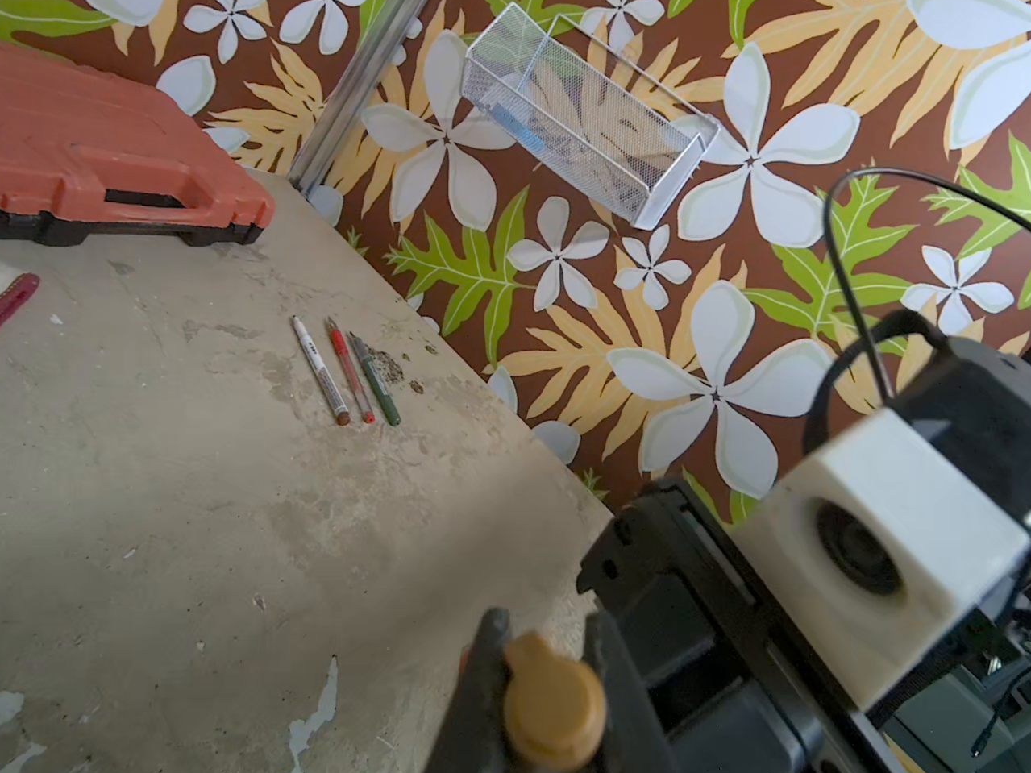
Q1. Quick one: the brown cap at 556,701 or the dark green pen, which is farther out from the camera?
A1. the dark green pen

Q2. What's the z-distance of the white marker from the camera? Use centimeters. A rough figure will do. Write numbers in words.
A2. fifty centimetres

